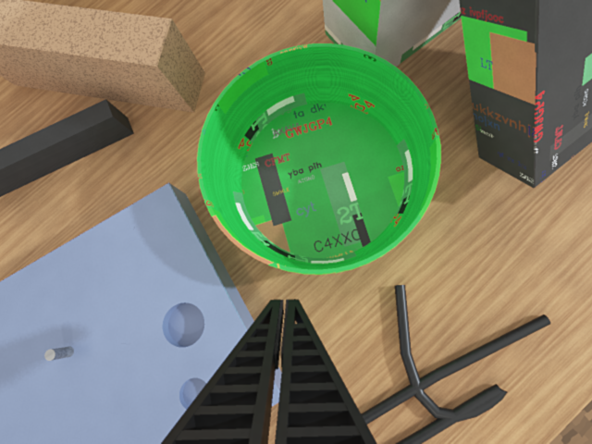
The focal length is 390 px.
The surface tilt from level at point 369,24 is 90°.
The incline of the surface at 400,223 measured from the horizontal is 71°.
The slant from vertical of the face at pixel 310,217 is 90°.
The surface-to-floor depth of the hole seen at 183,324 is 0.7 cm.
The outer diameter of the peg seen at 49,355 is 0.6 cm.
